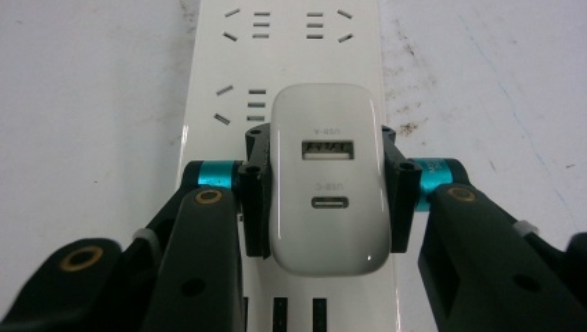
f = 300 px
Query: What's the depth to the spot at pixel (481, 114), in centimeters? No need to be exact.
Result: The camera is 16 centimeters from the spot at pixel (481, 114).
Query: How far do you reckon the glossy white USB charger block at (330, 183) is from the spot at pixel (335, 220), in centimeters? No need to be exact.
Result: 1 centimeter
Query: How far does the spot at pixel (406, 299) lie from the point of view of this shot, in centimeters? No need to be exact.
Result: Its depth is about 13 centimeters.
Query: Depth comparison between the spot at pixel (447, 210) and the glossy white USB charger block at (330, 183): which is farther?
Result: The glossy white USB charger block at (330, 183) is more distant.
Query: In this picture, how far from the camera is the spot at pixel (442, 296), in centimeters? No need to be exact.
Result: It's about 7 centimeters away.
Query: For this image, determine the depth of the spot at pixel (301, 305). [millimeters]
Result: 106 millimeters or so.
